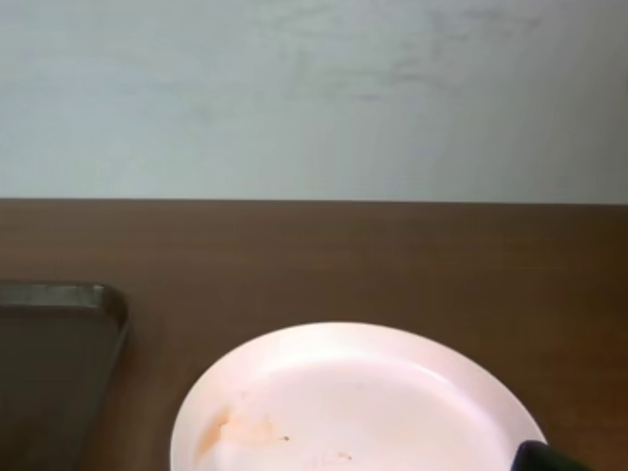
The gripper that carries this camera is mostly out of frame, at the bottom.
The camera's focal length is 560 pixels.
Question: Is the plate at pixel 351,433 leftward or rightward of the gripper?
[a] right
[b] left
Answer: a

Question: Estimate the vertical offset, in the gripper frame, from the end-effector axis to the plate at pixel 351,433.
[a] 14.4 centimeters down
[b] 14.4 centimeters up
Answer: a

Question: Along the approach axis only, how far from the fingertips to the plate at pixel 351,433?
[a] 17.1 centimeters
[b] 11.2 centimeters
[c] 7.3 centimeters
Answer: a

